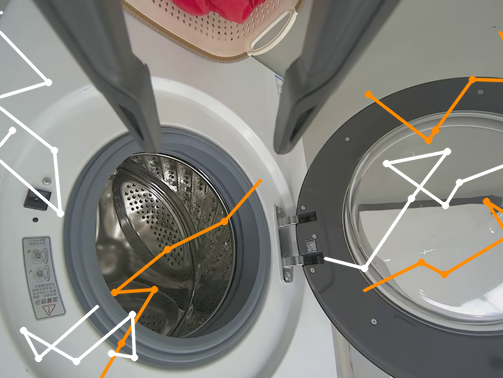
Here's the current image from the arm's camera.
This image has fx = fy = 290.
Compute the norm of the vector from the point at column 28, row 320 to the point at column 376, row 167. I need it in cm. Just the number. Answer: 52.3
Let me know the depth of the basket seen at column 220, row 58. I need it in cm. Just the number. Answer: 54.4
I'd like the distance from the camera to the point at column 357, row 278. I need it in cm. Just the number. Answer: 47.4
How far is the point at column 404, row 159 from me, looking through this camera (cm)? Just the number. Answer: 48.8
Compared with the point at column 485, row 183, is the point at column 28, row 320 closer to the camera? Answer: Yes.
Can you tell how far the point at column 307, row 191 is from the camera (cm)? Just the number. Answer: 56.2
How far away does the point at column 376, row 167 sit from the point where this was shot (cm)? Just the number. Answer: 50.7
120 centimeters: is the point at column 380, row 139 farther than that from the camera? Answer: No.
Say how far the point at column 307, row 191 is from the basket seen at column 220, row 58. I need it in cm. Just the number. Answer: 31.5
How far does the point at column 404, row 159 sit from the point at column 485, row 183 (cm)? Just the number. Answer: 11.1
